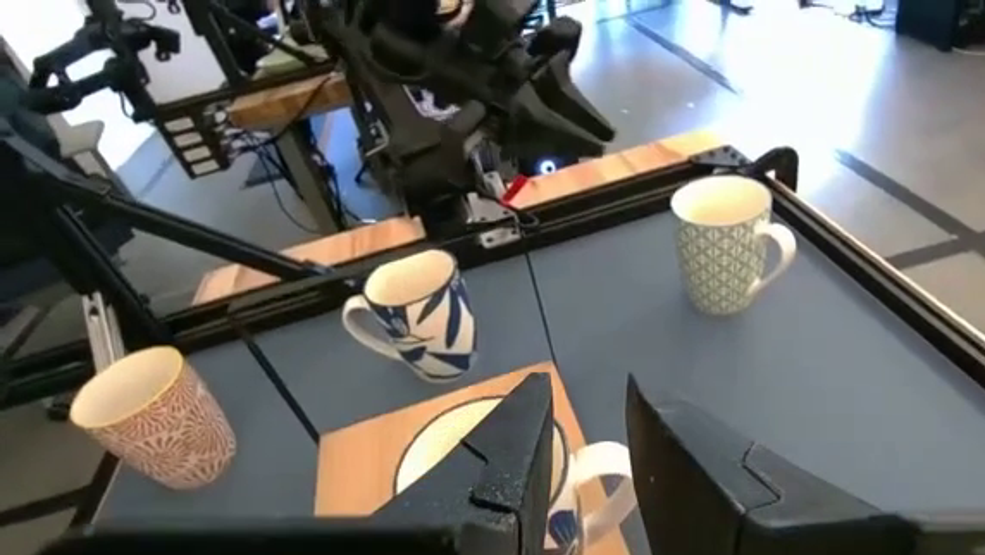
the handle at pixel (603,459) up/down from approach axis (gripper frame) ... Down: 107 millimeters
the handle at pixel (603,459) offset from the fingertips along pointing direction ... 132 millimeters
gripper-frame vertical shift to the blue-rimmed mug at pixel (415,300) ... Down: 99 millimeters
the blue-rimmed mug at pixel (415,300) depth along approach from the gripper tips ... 334 millimeters
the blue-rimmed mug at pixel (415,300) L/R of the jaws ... Left
